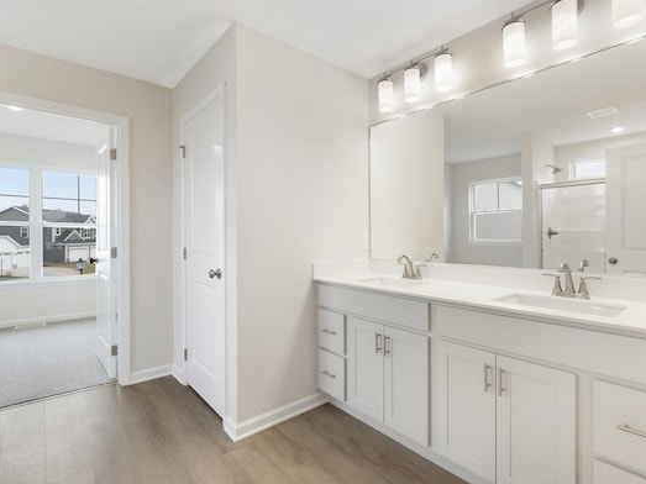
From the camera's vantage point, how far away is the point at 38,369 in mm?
2960

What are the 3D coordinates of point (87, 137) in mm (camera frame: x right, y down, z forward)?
(-3107, -1377, 4530)

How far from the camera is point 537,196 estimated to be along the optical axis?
1.80 meters

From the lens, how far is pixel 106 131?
2825 mm

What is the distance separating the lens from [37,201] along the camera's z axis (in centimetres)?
468

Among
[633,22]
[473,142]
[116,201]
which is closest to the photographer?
[633,22]

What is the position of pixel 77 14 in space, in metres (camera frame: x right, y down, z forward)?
(-1.39, -1.29, 1.95)

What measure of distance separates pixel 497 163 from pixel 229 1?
174cm

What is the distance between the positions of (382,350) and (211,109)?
6.20 ft

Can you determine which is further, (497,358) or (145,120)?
(145,120)

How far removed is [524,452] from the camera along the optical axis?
4.35 ft

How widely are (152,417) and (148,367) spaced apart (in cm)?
68

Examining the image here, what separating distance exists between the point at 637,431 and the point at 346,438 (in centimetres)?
136

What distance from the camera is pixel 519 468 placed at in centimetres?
134

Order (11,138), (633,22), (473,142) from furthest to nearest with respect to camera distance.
(11,138), (473,142), (633,22)

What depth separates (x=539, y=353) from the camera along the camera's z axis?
1.29 metres

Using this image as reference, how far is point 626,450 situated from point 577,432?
0.45 feet

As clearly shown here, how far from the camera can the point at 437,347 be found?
163 centimetres

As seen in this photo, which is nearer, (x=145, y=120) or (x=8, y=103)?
(x=8, y=103)

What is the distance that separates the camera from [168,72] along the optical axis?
103 inches

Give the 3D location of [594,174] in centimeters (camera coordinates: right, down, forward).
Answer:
(132, -33, 158)

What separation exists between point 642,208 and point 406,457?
1662mm

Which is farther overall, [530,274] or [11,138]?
[11,138]
